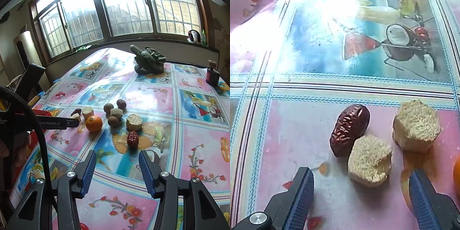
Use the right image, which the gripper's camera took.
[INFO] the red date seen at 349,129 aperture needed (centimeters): 1.7
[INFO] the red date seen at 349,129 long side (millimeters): 32
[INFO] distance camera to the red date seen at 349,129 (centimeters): 13.0
